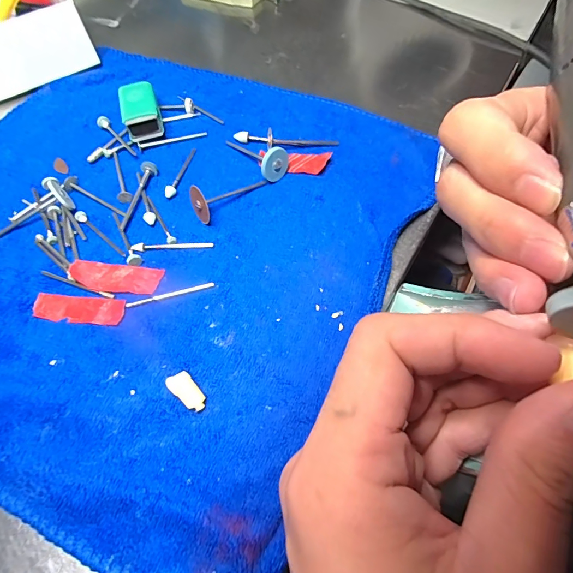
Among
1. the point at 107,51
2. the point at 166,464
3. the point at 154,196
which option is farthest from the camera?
the point at 107,51

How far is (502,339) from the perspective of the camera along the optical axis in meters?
0.090

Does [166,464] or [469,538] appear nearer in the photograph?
[469,538]

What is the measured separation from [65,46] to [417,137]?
252 millimetres

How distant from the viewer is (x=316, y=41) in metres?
0.294

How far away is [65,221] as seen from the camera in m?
0.205

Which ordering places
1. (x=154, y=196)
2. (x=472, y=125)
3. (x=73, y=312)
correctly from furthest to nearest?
(x=154, y=196) → (x=73, y=312) → (x=472, y=125)

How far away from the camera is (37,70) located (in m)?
0.261

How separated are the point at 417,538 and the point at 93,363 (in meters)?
0.148

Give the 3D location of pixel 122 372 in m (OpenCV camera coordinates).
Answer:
(-0.074, 0.039, 0.166)

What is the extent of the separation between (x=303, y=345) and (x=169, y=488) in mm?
79

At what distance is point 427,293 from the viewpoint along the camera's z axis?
0.564ft

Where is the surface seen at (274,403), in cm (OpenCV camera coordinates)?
(-0.5, 5.1, 16.1)

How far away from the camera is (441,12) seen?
0.315m

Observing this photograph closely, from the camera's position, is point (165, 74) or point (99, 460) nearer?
point (99, 460)

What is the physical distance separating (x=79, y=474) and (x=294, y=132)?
8.66 inches

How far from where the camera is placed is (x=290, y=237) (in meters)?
0.202

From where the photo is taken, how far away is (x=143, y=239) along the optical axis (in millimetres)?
201

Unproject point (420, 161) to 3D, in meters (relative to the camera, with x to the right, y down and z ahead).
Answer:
(0.083, -0.077, 0.229)

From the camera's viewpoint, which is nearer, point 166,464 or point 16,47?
point 166,464

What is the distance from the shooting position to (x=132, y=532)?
0.450 feet

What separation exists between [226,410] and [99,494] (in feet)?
0.181

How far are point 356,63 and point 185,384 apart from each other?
1.537 feet
